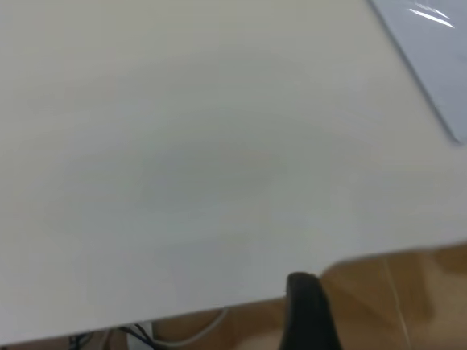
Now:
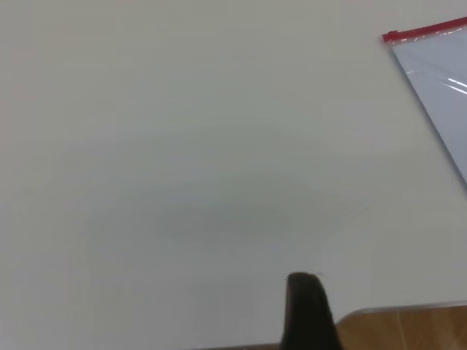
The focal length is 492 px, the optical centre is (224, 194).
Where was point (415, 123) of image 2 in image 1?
[387, 57]
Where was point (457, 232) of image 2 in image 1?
[436, 168]
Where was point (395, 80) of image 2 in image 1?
[363, 11]
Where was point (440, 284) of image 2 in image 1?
[422, 223]
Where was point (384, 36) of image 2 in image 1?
out of view
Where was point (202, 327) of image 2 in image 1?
[188, 295]
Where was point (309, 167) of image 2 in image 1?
[281, 117]
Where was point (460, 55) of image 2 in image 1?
out of view
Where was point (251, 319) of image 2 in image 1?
[237, 281]
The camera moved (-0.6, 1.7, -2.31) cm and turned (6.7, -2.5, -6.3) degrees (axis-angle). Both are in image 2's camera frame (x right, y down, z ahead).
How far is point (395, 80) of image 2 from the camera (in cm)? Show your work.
Match in image 1: (363, 11)
Lens distortion: small
Corrected for the turn = (363, 11) rotated by (-6.7, 2.5, 6.3) degrees = (397, 89)
Shift in y = 89 − 80 = 9 px, too small to triangulate
Depth by eye ≈ 57.5 cm
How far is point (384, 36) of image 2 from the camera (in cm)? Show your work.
Match in image 1: out of view, so can't triangulate
Depth by eye ≈ 60.0 cm
